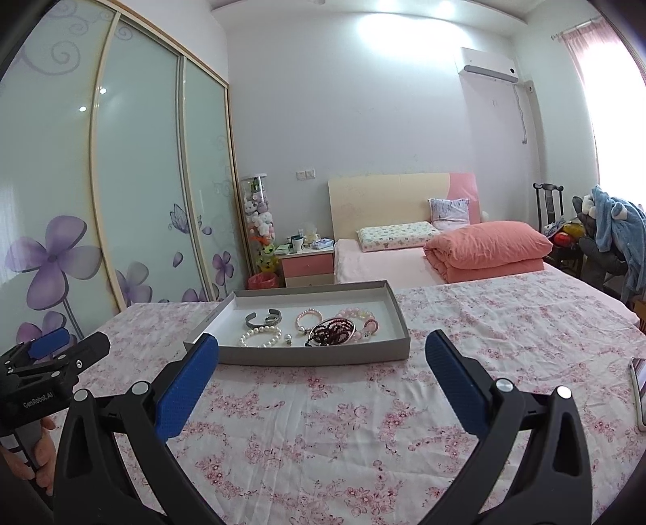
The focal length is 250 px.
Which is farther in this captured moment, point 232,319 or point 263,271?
point 263,271

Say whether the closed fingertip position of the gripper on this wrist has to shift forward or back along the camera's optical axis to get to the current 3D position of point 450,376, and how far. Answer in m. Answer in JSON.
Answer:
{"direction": "back", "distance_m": 0.049}

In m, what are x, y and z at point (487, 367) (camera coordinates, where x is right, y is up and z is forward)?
(0.204, -0.129, 0.238)

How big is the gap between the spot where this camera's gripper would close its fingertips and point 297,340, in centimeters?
26.1

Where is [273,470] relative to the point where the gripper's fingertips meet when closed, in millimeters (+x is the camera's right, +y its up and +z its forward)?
(-44, -149, 32)

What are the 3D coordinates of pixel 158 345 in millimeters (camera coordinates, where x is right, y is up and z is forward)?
(-308, -156, 375)

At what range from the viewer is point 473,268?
107.6 cm

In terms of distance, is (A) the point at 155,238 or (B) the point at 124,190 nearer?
(B) the point at 124,190

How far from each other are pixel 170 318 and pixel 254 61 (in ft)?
8.801

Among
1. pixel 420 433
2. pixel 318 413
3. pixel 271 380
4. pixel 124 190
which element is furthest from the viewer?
pixel 124 190

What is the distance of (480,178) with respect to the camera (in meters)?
2.123

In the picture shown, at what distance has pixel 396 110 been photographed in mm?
2010

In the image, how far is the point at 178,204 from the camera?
139.0 centimetres

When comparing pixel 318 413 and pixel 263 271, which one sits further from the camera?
pixel 263 271

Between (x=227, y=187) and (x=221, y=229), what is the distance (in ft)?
1.417

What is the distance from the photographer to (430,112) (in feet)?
6.502

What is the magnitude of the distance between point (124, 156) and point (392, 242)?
72.93 inches

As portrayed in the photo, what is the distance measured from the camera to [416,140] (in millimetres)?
2080

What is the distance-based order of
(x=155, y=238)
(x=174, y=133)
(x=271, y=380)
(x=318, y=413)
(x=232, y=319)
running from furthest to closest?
(x=174, y=133), (x=155, y=238), (x=232, y=319), (x=271, y=380), (x=318, y=413)

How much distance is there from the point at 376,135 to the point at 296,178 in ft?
2.828

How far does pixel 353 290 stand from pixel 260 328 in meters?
0.195

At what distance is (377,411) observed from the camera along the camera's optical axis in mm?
221

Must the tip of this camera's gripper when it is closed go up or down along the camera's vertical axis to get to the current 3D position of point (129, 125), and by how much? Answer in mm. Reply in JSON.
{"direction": "up", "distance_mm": 762}

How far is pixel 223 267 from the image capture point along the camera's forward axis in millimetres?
1920

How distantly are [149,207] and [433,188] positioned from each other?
2.281 meters

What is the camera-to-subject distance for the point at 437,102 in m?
1.940

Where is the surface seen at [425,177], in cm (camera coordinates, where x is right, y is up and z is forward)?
(97.6, 80.0, 211.5)
